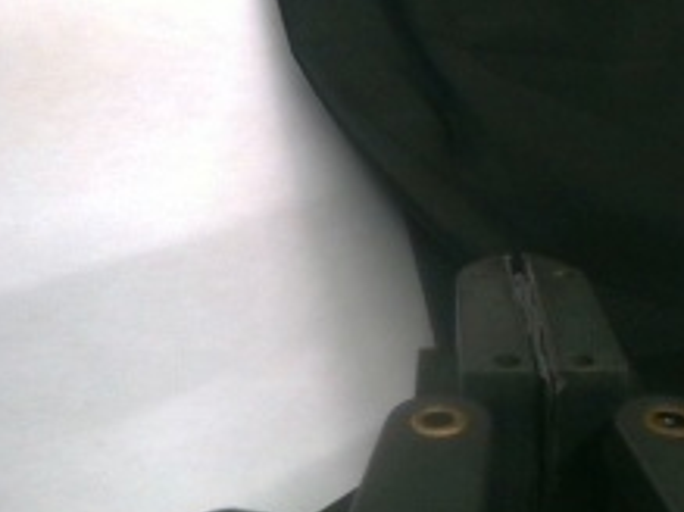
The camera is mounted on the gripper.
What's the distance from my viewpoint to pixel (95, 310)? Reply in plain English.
Measured from the camera, pixel (95, 310) is 14.0 centimetres away.

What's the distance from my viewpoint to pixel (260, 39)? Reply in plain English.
Measured from the camera, pixel (260, 39) is 17.6 centimetres away.

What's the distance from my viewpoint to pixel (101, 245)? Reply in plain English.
Measured from the camera, pixel (101, 245) is 14.5 centimetres away.

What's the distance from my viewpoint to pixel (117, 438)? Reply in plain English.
Measured from the camera, pixel (117, 438) is 13.2 centimetres away.

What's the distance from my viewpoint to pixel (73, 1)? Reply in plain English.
Measured from the camera, pixel (73, 1) is 16.5 centimetres away.

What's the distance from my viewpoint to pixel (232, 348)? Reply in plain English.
Measured from the camera, pixel (232, 348) is 14.4 centimetres away.

